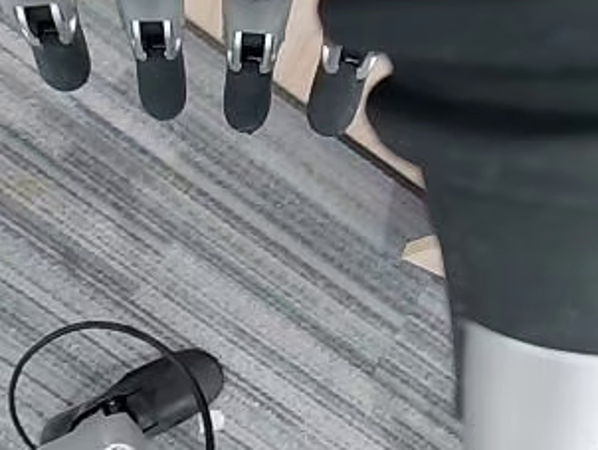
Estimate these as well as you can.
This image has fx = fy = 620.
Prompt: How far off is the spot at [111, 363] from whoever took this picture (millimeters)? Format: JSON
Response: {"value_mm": 578}

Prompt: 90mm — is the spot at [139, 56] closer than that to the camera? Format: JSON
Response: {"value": false}

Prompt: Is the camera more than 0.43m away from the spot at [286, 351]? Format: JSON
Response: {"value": true}

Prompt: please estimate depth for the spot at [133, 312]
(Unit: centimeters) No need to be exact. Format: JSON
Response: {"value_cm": 59}

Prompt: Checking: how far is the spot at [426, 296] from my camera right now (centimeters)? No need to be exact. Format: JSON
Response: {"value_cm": 67}

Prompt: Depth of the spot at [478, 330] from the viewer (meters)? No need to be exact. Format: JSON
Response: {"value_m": 0.07}

